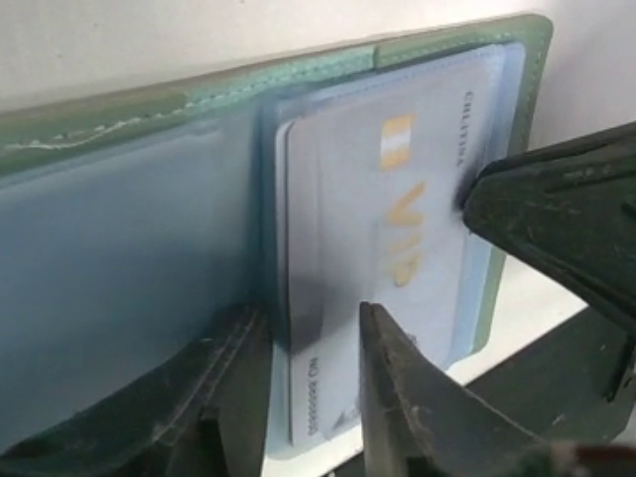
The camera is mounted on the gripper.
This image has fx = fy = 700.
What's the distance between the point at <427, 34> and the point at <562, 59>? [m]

0.057

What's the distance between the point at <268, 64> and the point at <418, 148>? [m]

0.042

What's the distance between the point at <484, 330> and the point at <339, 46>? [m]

0.116

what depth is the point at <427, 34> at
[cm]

14.1

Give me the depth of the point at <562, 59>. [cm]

17.9

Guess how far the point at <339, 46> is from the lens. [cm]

13.0

